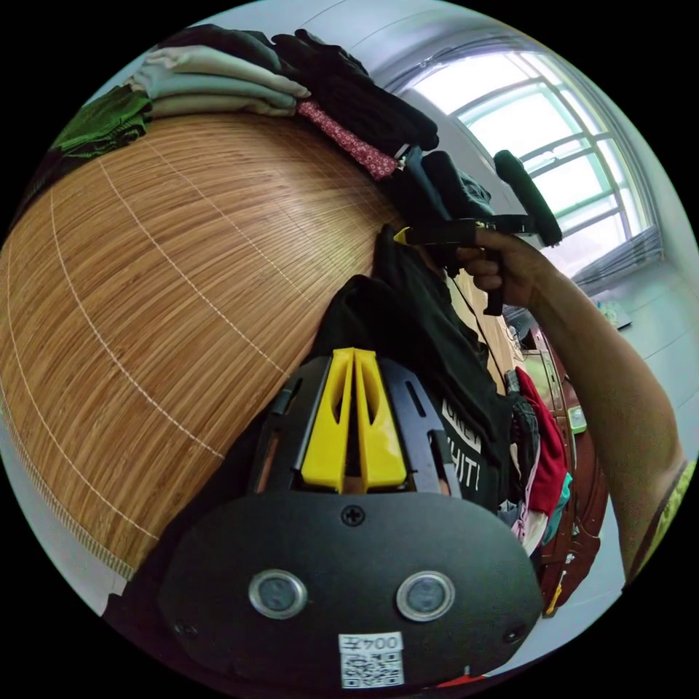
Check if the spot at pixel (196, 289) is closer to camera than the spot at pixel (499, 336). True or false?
true
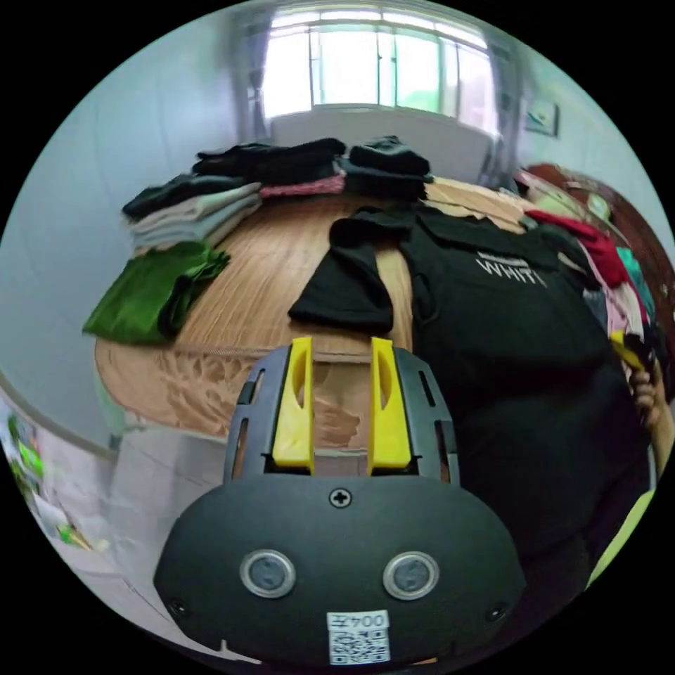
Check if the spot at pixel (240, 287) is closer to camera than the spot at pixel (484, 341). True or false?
false
